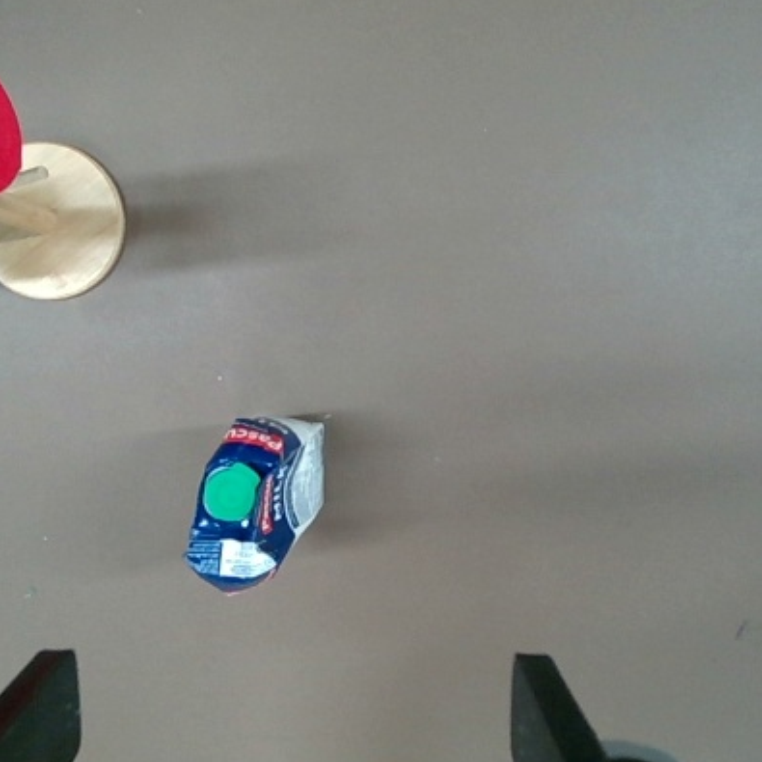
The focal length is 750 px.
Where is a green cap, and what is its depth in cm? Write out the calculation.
Position in the image: (230, 490)
Endpoints: (203, 491), (257, 491)
Apparent size = 257 - 203 = 54 px
Real size: about 3.2 cm
Distance from the camera = focal length * real size / apparent size = 750 * 3.2 / 54 = 44.4 cm
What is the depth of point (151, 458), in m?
0.640
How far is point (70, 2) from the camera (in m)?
0.591
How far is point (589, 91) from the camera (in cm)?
59.6
